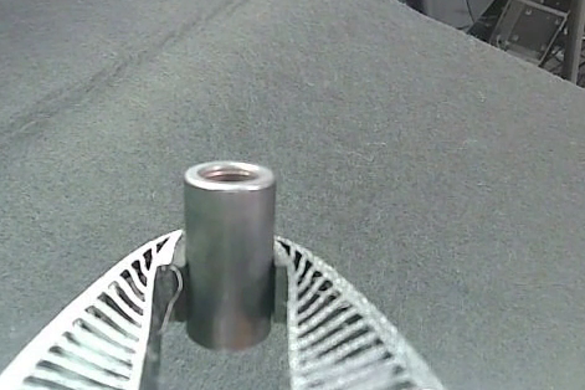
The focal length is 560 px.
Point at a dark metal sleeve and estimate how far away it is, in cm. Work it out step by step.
Location: (230, 195)
Edges: (185, 255), (272, 255)
Size in the image = 272 − 185 = 87 px
True size ≈ 1.9 cm
Depth = focal length × true size / size in the image = 560 × 1.9 / 87 = 12.2 cm
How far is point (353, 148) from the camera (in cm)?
33.1
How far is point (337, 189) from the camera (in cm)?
30.6
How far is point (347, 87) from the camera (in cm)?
37.0
